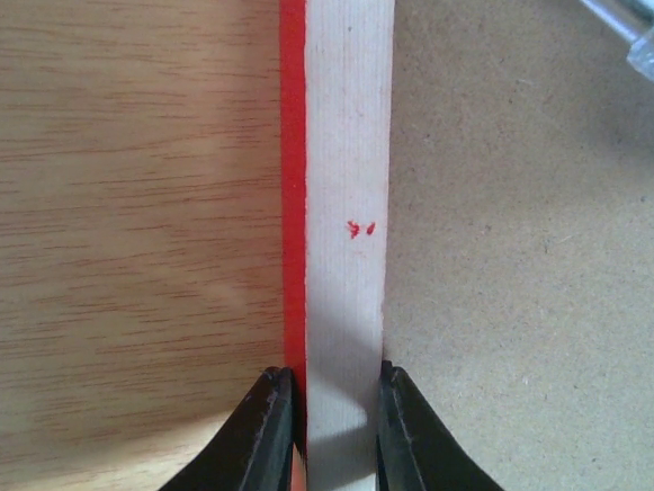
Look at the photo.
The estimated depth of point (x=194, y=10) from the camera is 0.08 m.
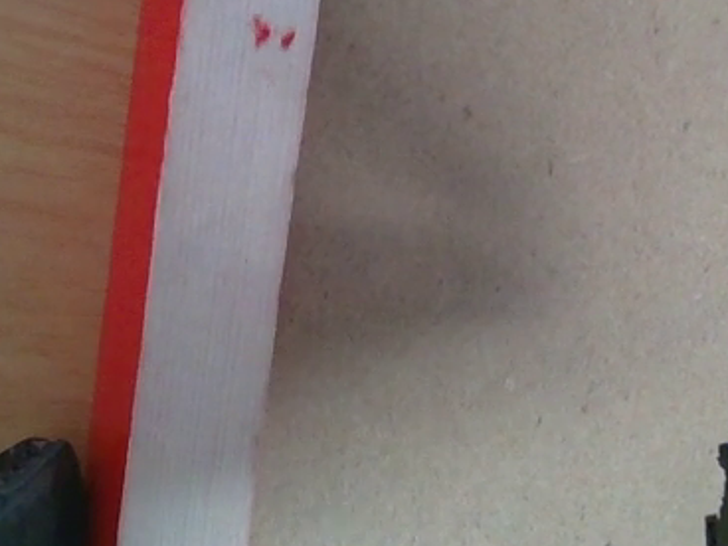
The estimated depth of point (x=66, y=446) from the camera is 0.10 m.
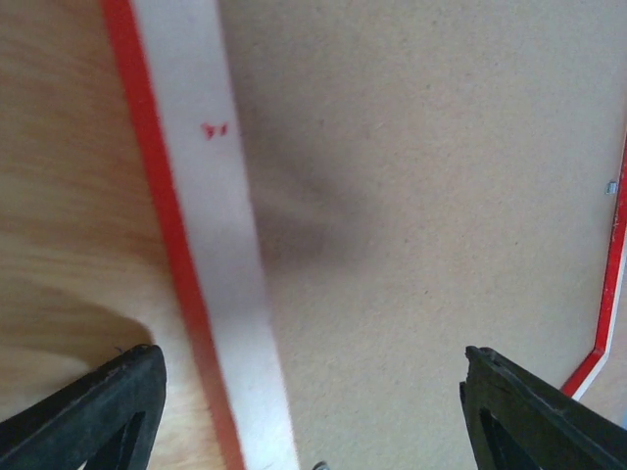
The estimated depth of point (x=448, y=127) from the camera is 0.15 m.
